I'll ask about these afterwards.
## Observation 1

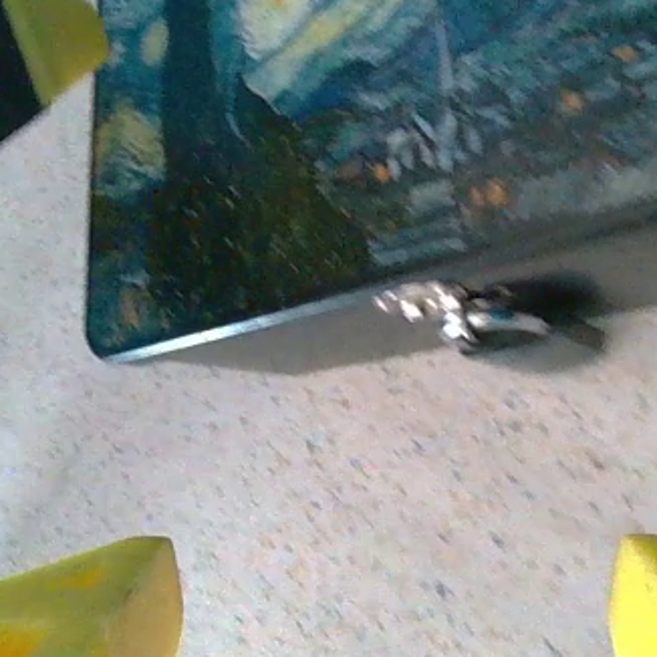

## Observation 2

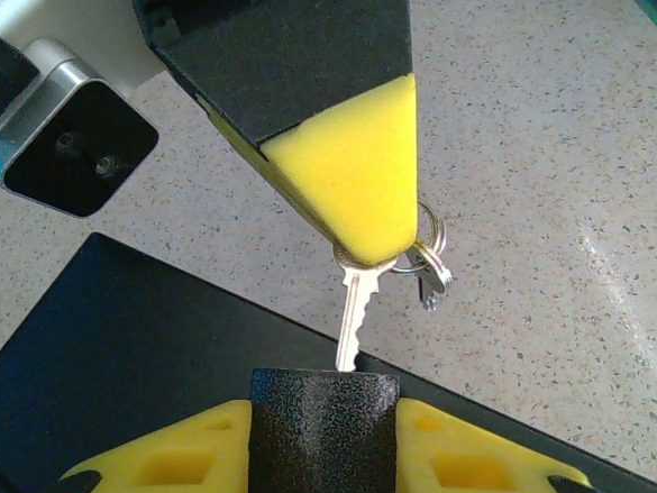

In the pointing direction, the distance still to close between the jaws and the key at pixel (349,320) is 1.7 centimeters.
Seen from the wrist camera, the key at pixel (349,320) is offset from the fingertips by 0.6 centimeters right.
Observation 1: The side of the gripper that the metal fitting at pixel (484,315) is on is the right.
